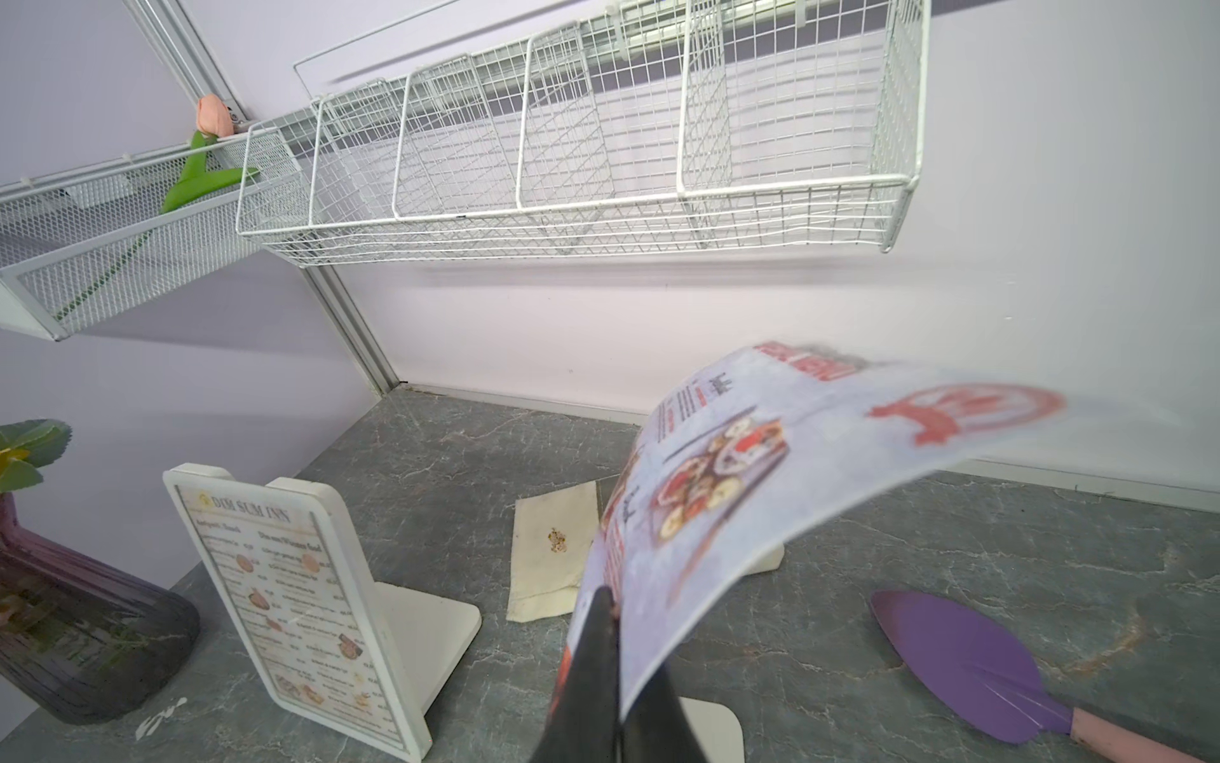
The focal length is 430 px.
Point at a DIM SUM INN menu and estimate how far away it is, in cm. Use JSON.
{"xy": [291, 595], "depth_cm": 29.2}
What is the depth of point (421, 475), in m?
0.56
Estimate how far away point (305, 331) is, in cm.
66.1
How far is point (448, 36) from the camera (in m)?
0.39
